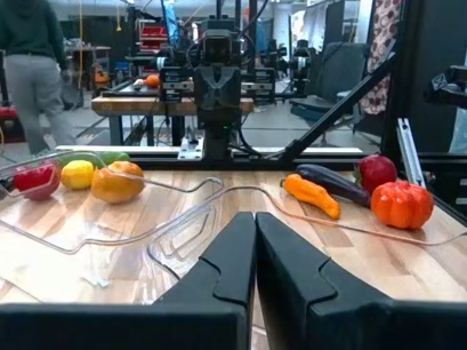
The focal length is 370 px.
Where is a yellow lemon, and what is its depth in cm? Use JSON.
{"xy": [78, 170], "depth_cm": 63.2}
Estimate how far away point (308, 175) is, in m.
0.67
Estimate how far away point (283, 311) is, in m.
0.07
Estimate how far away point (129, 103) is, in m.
1.73
